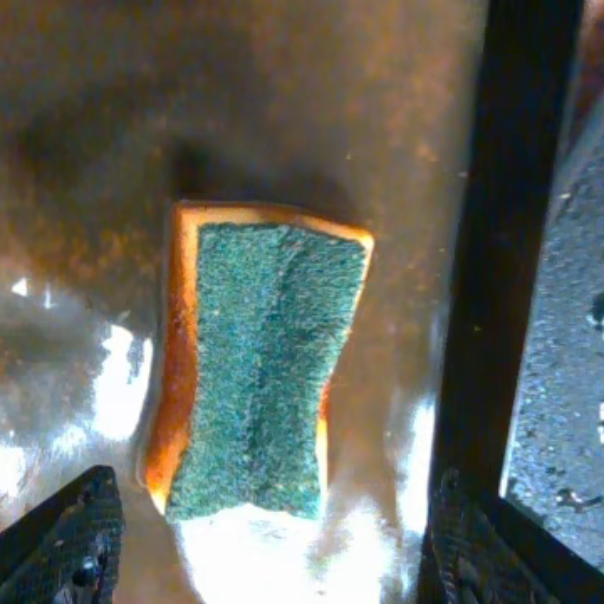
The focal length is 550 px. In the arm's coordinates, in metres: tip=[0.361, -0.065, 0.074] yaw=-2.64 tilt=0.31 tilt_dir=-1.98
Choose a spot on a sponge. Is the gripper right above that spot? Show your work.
Sponge: at (267, 270)
Going straight down, the gripper lands at: (226, 378)
Error right in the picture ≈ 0.011 m
Error up in the picture ≈ 0.029 m
Picture right, in the arm's axes = (cos(yaw), sin(yaw)) = (cos(-2.64), sin(-2.64)) = (-0.877, -0.481)
Picture up, in the arm's axes = (-sin(yaw), cos(yaw)) = (0.481, -0.877)
Move = error right × picture right + error up × picture up = 0.011 × (-0.877, -0.481) + 0.029 × (0.481, -0.877) = (0.004, -0.031) m
Target = tip + move = (0.361, -0.065) + (0.004, -0.031) = (0.365, -0.096) m
Length of the move = √(0.004² + (-0.031)²) = 0.031 m
Lined up (within 0.02 m)? 0.031 ≥ 0.02, so no
